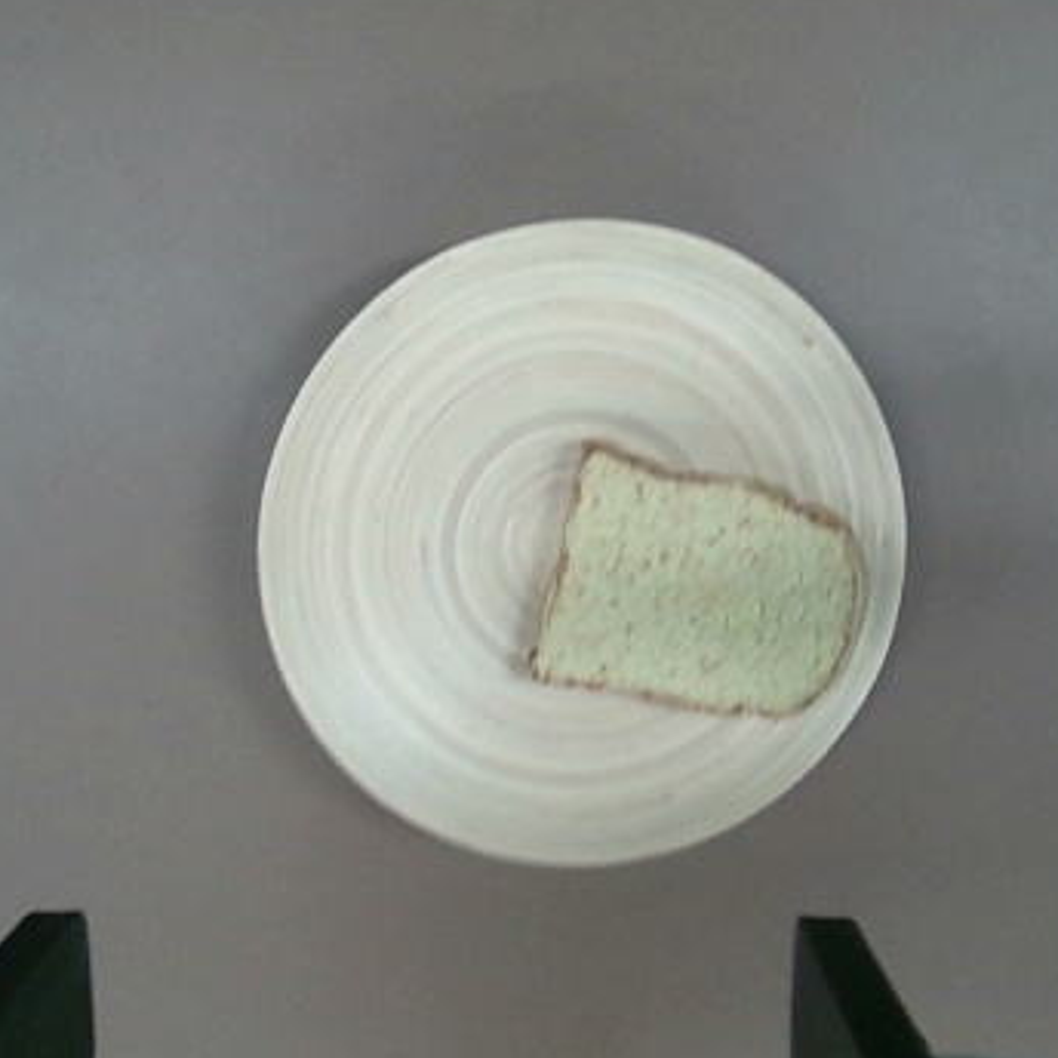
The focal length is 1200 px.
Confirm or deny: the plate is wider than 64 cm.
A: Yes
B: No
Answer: B: No
